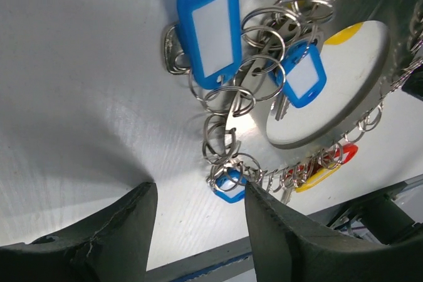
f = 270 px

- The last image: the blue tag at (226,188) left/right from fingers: 1.9 cm to the right.
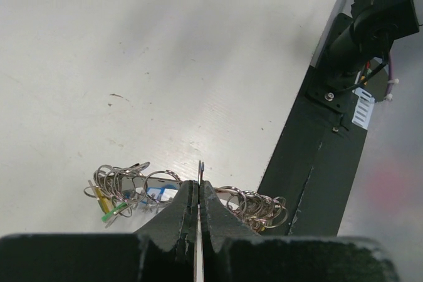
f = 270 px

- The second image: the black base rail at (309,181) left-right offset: 15.5 cm to the right.
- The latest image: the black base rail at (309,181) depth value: 39.2 cm.
